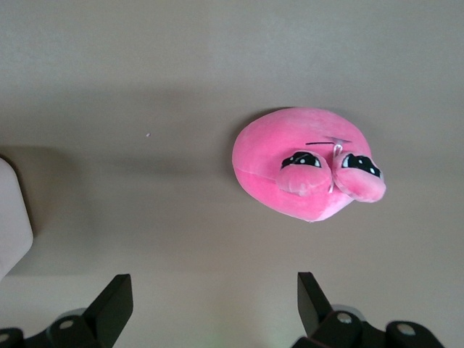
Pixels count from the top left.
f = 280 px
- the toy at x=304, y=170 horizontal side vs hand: Right.
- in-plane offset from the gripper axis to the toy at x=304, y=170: Right 81 mm and up 51 mm.
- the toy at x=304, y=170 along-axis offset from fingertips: 119 mm.
